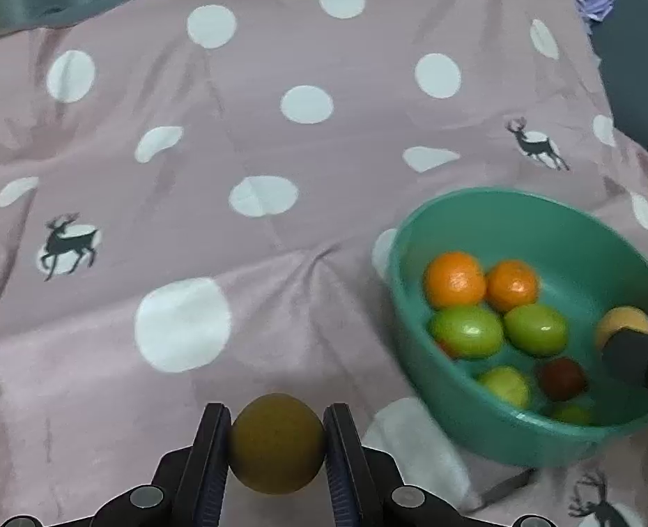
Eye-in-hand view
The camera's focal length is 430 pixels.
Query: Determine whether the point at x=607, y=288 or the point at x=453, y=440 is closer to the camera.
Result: point at x=453, y=440
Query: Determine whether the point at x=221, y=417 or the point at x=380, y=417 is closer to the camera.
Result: point at x=221, y=417
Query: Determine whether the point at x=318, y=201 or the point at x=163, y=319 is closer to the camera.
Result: point at x=163, y=319
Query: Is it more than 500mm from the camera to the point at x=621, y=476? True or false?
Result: false
